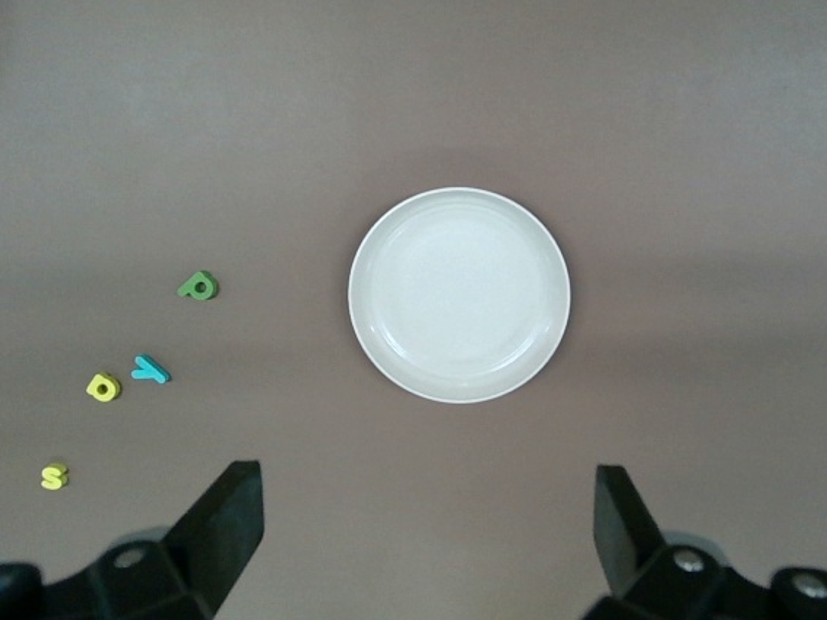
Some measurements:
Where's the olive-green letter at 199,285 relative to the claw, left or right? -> The olive-green letter at 199,285? left.
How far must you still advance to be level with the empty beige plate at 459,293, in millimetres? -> 364 millimetres ahead.
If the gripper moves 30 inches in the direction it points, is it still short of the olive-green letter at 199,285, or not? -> no
